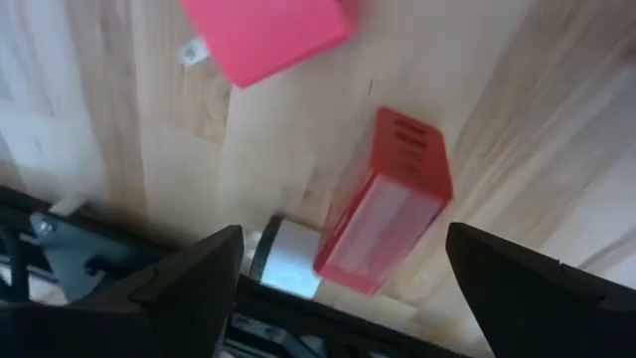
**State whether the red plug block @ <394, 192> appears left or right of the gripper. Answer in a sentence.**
For alignment with the red plug block @ <394, 192>, the direction of travel is right.

